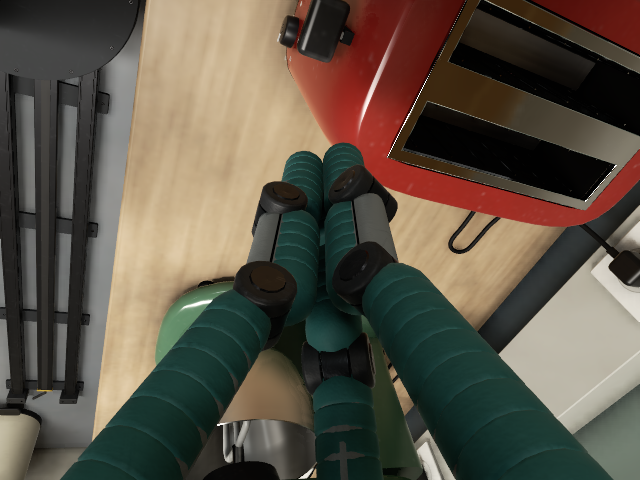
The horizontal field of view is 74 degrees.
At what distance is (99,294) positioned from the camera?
165.3 centimetres

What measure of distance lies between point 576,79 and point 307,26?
0.236 metres

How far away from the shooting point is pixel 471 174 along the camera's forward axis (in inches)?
11.42

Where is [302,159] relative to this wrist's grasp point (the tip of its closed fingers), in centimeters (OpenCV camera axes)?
(-0.9, -0.9, -0.6)

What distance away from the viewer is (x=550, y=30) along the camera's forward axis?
9.31 inches

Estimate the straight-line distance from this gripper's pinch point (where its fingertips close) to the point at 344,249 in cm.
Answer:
6.2

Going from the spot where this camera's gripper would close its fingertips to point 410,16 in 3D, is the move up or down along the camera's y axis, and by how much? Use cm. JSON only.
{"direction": "up", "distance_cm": 9.3}

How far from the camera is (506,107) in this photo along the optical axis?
26.2cm

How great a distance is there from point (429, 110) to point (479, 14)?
7.1cm

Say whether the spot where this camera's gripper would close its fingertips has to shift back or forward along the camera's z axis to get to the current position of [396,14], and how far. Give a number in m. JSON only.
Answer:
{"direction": "forward", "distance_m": 0.055}

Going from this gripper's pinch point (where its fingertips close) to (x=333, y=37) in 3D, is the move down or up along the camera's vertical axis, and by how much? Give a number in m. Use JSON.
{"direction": "up", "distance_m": 0.094}

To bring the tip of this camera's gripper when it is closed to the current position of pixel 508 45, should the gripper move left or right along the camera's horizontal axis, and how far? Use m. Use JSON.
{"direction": "right", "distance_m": 0.135}

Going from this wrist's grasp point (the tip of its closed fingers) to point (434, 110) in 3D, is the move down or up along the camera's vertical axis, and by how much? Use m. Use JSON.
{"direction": "up", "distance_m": 0.080}

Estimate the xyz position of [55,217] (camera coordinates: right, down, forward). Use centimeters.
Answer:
(-85.4, -7.3, 138.2)

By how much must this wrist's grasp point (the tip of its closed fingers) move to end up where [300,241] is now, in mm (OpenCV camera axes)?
(-8, 21, -48)

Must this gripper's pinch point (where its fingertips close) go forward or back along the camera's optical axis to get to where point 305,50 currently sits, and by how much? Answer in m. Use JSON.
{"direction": "forward", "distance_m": 0.079}

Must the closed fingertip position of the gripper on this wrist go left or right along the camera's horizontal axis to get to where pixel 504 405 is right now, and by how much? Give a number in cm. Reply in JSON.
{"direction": "right", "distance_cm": 2.1}

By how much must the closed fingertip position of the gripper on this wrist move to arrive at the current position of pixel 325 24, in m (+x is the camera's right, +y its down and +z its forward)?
(0.001, -0.099, 0.072)

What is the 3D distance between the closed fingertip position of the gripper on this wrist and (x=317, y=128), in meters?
0.305
